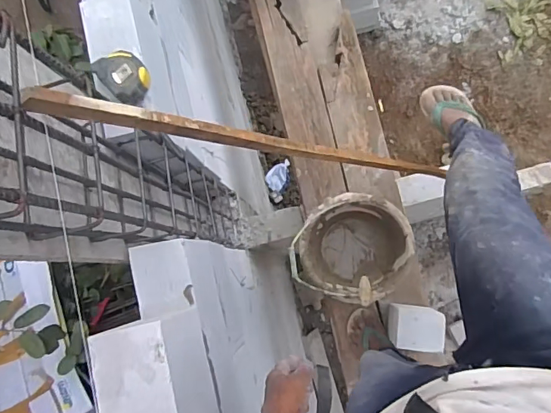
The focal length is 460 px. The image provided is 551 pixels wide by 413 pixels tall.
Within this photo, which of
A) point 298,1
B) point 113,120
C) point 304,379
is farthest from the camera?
point 298,1

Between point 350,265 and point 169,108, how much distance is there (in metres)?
0.731

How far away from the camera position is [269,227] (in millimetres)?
1627

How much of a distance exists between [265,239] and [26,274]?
1050mm

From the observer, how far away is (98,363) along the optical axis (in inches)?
23.62

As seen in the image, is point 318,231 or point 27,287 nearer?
point 318,231

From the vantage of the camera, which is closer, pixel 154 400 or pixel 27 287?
pixel 154 400

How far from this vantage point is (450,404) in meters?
0.437

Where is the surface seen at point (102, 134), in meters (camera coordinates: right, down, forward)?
(-0.324, -0.134, 0.863)

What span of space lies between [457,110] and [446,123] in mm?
55

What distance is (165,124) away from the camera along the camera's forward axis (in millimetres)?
537

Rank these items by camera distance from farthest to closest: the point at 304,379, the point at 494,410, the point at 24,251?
the point at 304,379
the point at 24,251
the point at 494,410

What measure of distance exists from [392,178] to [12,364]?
1.693 m

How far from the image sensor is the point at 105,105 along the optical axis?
473mm

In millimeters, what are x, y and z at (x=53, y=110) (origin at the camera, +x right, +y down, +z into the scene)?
(-211, -92, 439)

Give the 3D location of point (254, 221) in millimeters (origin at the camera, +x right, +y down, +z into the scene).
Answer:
(-74, 53, 1663)

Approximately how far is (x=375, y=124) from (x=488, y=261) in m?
0.925

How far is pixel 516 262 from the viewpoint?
59.1cm

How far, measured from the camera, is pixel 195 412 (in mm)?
665

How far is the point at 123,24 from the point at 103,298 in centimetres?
146.5

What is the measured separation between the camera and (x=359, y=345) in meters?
1.385

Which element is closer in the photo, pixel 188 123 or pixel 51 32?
pixel 188 123

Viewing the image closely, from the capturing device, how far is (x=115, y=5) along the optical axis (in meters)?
0.894
